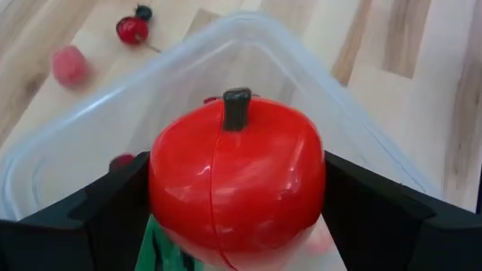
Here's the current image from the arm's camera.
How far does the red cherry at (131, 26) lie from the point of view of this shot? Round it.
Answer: 22 centimeters
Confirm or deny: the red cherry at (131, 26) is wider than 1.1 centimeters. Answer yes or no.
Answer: yes
